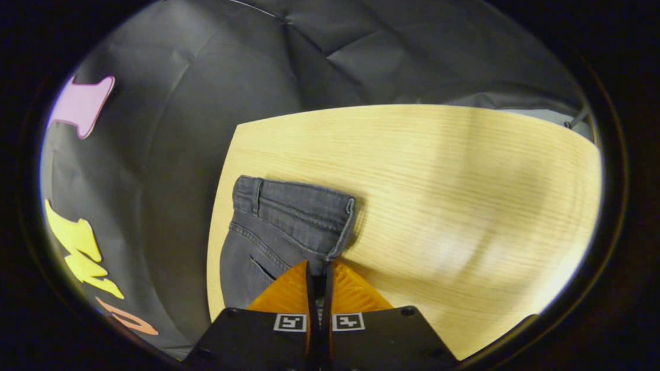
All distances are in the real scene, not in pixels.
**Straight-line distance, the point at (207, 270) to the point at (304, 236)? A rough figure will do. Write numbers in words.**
Fifty-one centimetres.

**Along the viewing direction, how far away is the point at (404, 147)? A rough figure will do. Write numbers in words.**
Fourteen centimetres.

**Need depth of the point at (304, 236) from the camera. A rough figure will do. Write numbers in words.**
Sixteen centimetres.

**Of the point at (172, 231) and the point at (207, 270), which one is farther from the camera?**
The point at (207, 270).

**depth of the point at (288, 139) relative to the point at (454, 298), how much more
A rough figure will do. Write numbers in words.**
Fifteen centimetres.

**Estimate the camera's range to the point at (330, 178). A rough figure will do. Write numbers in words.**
Eighteen centimetres.

